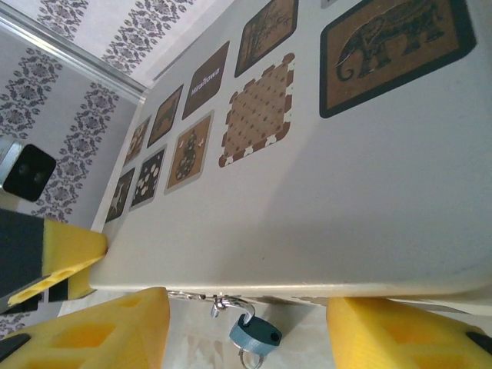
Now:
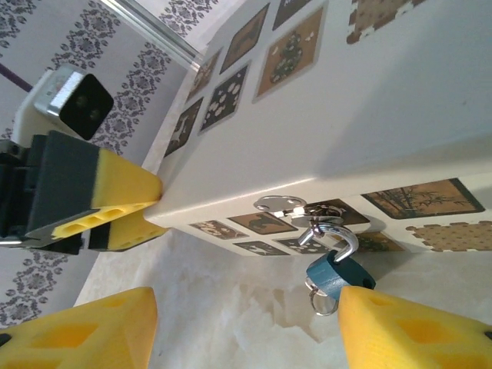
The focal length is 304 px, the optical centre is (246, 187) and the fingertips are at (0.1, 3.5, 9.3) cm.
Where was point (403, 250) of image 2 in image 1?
[305, 305]
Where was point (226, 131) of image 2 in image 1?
[146, 217]
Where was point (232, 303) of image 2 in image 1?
[182, 355]
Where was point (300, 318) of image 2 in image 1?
out of view
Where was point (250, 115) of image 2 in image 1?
[161, 208]
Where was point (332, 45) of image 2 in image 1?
[211, 161]
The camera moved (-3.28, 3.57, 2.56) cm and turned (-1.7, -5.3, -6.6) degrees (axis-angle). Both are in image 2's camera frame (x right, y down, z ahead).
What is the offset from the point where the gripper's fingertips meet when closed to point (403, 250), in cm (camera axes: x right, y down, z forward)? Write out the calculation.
In image 1: (305, 305)
Lens distortion: small
With the camera's turn undone = (305, 305) rotated by (1.7, 5.3, 6.6) degrees = (320, 305)
Disparity in x = 320 - 403 = -83 px
Pixels from centre = 320 - 246 = 74 px
Depth = (focal length × move right - pixels from centre × move ahead) / disparity = (304 × (-3.28) - 74 × 2.56) / (-83) = (-997.12 - 189.44) / (-83) = -1186.56 / (-83) = 14.3 cm
Right of the camera = (x - centre x) × depth / focal length = (403 - 246) × 14.3 / 304 = 7.4 cm
Down from the camera = (y - centre y) × depth / focal length = (250 - 187) × 14.3 / 304 = 3.0 cm
Offset = (right, down, depth) - fingertips = (7.4, 3.0, 14.3) - (0.1, 3.5, 9.3) = (7.3, -0.5, 5.0) cm
If I closed now, would that point be between the fingertips? no
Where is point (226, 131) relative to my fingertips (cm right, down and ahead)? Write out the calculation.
In image 1: (146, 217)
Lens distortion: small
With the camera's turn undone = (146, 217) rotated by (1.7, 5.3, 6.6) degrees = (174, 198)
Disparity in y = 198 - 131 = 67 px
Pixels from centre = 198 - 187 = 11 px
Depth = (focal length × move down - pixels from centre × move ahead) / disparity = (304 × 3.57 - 11 × 2.56) / 67 = (1085.28 - 28.16) / 67 = 1057.12 / 67 = 15.8 cm
Right of the camera = (x - centre x) × depth / focal length = (226 - 246) × 15.8 / 304 = -1.0 cm
Down from the camera = (y - centre y) × depth / focal length = (131 - 187) × 15.8 / 304 = -2.9 cm
Offset = (right, down, depth) - fingertips = (-1.0, -2.9, 15.8) - (0.1, 3.5, 9.3) = (-1.1, -6.4, 6.5) cm
If I closed now, would that point be between the fingertips? no
